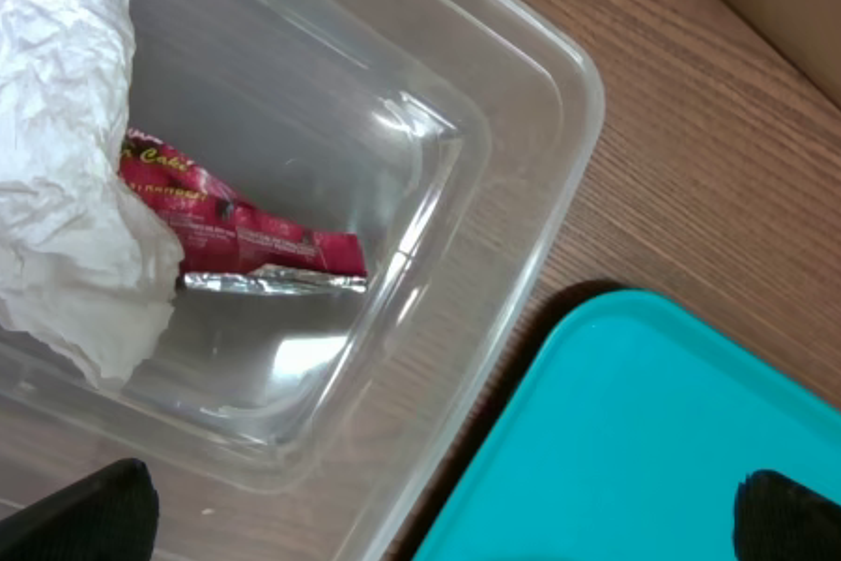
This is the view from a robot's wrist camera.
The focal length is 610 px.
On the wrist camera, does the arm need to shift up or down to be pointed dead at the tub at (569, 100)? Up.
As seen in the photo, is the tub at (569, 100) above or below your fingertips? Above.
